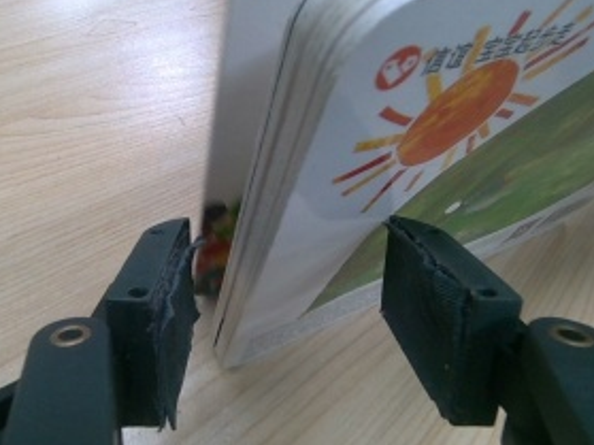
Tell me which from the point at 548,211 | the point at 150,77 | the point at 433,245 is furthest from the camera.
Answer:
the point at 150,77

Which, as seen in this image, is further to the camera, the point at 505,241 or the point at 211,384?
the point at 505,241

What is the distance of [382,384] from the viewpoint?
0.160 metres

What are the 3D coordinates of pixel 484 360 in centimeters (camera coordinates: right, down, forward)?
(2.9, 2.2, 7.6)

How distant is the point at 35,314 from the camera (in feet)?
0.474

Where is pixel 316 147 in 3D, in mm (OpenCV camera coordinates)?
(3, -11, 68)

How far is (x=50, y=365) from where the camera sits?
5.8 centimetres

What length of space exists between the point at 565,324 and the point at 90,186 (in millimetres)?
169

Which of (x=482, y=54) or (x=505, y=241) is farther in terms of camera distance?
(x=505, y=241)

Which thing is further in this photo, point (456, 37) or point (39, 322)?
point (39, 322)

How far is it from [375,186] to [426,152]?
0.019 meters

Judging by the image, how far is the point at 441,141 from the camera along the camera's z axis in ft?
0.324

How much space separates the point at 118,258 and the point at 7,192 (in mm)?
55

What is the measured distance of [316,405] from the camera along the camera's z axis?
15.0cm

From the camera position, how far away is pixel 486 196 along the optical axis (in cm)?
13.5

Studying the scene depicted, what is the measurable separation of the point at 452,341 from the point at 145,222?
132mm

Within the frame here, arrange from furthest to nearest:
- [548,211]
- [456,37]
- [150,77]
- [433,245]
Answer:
1. [150,77]
2. [548,211]
3. [433,245]
4. [456,37]

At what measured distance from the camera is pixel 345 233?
0.310 feet

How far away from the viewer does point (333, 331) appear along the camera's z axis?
16.8cm

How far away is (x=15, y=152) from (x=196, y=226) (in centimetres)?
8.6

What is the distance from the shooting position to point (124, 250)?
168 millimetres

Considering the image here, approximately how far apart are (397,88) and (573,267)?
186 millimetres

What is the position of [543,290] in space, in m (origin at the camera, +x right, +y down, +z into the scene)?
(0.101, 0.028, 0.203)
